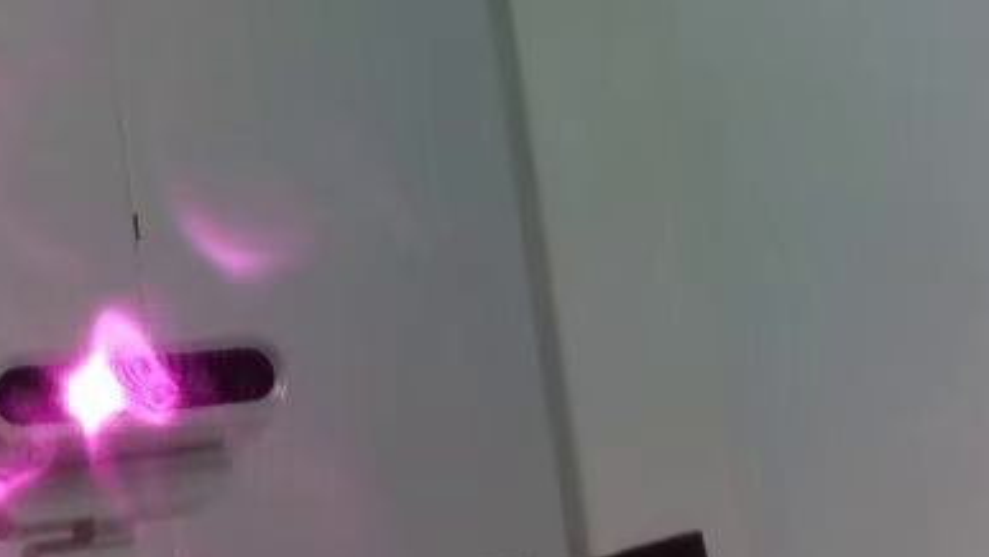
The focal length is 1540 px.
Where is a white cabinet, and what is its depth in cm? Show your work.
Location: (254, 106)
Edges: (125, 110), (508, 63)
Apparent size = √((508 − 125)² + (110 − 63)²) = 386 px
Actual size ≈ 34.1 cm
Depth = focal length × actual size / apparent size = 1540 × 34.1 / 386 = 136.0 cm
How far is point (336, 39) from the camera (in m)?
1.404
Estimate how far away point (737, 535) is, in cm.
107.8
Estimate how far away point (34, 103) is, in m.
1.337
